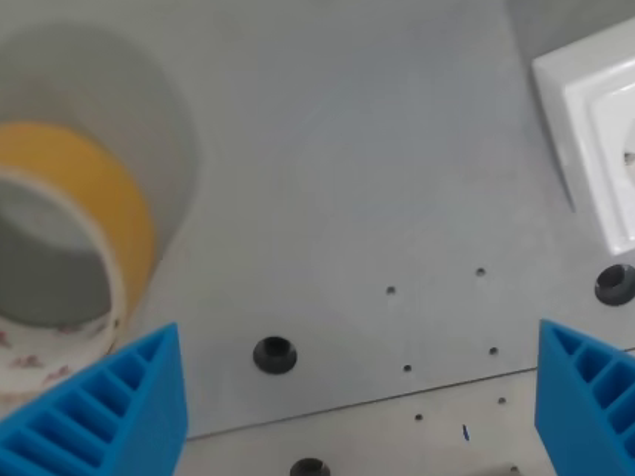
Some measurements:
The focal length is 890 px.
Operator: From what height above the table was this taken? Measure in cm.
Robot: 32.6 cm.
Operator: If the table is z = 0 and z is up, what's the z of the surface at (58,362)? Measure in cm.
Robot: 3.2 cm.
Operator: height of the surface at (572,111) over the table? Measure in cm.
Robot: 4.7 cm.
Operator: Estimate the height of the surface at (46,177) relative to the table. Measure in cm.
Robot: 4.7 cm.
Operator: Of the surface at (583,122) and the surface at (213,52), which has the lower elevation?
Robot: The surface at (213,52).
